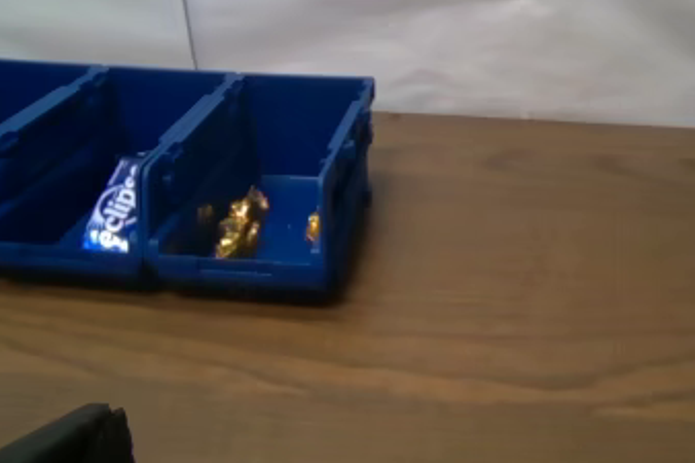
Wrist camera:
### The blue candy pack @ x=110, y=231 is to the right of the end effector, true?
no

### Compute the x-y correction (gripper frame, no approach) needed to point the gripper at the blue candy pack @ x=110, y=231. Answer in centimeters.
20.2 cm to the left and 12.3 cm down

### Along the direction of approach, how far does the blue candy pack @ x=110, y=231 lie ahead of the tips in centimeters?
approx. 25.8 cm

